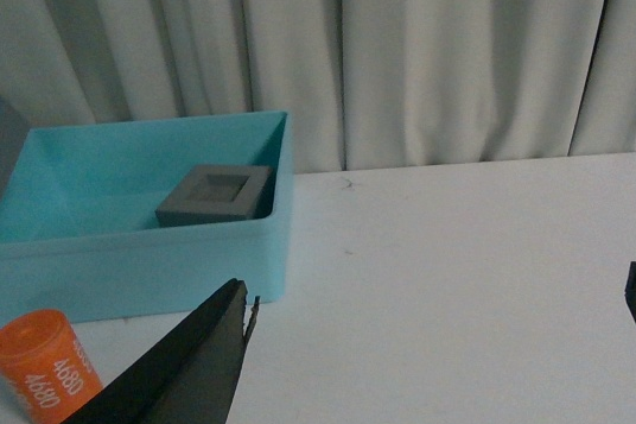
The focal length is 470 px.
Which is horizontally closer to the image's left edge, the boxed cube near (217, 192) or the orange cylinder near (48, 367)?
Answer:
The orange cylinder
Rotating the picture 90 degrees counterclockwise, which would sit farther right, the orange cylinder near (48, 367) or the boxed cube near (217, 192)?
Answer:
The orange cylinder
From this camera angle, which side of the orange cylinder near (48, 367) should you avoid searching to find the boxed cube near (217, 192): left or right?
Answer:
Left
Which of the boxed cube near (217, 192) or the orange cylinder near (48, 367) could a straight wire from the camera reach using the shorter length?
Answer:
The orange cylinder
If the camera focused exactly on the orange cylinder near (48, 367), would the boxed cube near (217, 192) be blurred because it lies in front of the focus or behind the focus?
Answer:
Behind the focus
